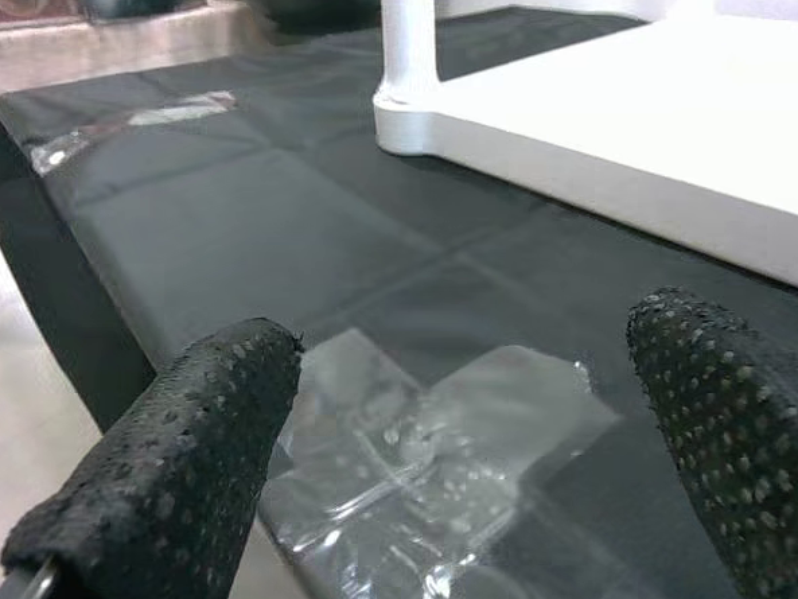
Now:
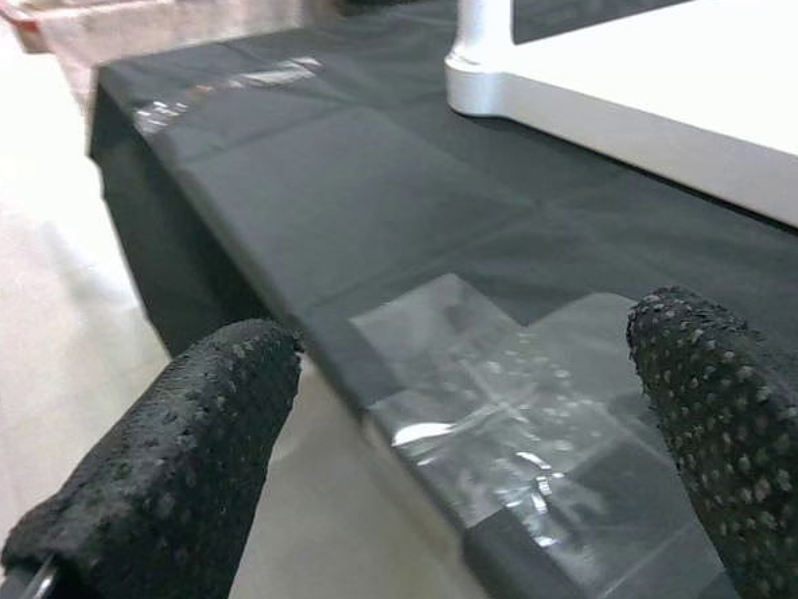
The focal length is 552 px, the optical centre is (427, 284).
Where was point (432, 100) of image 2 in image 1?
[355, 136]
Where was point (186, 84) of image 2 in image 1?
[89, 119]
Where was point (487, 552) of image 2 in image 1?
out of view
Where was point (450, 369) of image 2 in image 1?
[342, 441]
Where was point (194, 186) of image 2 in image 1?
[85, 234]
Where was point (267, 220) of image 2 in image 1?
[160, 272]
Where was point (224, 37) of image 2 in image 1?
[148, 65]
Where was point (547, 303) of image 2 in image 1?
[452, 359]
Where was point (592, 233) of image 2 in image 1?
[503, 279]
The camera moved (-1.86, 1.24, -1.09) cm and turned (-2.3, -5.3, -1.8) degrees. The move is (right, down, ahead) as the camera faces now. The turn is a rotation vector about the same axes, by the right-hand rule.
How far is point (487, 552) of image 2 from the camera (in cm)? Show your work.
Same point in image 1: out of view, so can't triangulate
Depth by eye: about 13.4 cm
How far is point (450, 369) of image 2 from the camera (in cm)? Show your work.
Same point in image 1: (342, 441)
Lens distortion: small
With the camera's turn undone = (342, 441) rotated by (2.3, 5.3, 1.8) degrees = (390, 414)
Parallax in x = 390 - 450 = -60 px
Pixels from centre = 390 - 427 = -37 px
Depth = (focal length * move right - pixels from centre * move ahead) / parallax = (552 * (-1.86) - (-37) * (-1.09)) / (-60) = (-1026.72 - 40.33) / (-60) = -1067.05 / (-60) = 17.8 cm
